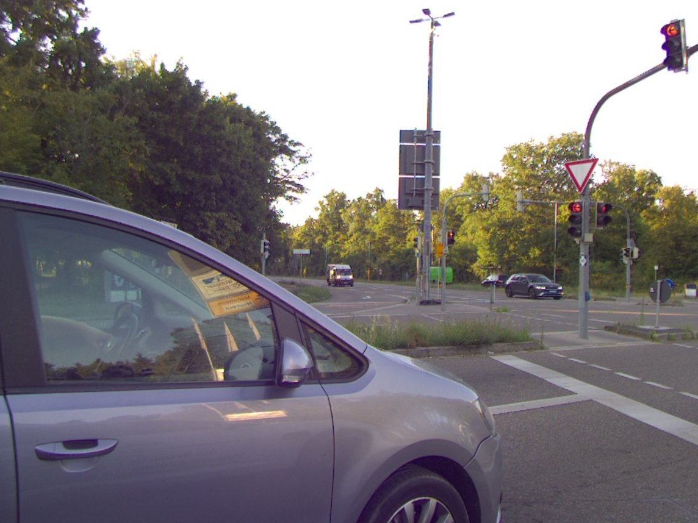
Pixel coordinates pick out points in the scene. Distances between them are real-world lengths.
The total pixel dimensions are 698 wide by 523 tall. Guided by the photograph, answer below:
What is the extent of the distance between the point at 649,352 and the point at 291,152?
59.3 metres

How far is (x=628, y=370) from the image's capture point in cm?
921

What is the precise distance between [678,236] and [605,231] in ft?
30.2

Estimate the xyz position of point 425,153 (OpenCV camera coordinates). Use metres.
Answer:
(3.88, -5.40, 31.76)

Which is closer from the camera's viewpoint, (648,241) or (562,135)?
(648,241)

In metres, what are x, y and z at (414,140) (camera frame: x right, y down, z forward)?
(3.39, -6.22, 32.51)

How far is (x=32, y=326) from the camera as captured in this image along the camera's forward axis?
255 centimetres

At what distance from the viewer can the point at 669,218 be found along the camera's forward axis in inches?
2627

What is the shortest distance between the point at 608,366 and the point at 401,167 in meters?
23.9

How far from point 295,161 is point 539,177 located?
105 ft

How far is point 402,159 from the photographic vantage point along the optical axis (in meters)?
32.4

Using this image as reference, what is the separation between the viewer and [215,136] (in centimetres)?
3661

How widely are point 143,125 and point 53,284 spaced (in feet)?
114

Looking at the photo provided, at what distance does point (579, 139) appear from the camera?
81.0m

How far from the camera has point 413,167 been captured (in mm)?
32232

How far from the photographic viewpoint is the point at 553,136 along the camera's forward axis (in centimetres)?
8018

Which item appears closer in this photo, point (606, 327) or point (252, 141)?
point (606, 327)

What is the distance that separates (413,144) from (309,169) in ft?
122

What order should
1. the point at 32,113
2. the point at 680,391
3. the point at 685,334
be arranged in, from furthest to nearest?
the point at 32,113 → the point at 685,334 → the point at 680,391

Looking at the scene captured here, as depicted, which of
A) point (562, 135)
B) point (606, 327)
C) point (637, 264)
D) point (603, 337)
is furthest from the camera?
point (562, 135)

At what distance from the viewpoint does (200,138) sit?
3668 cm

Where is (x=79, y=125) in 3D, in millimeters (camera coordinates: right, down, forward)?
(-11632, -5630, 24849)

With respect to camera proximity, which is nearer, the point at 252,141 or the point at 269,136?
the point at 252,141
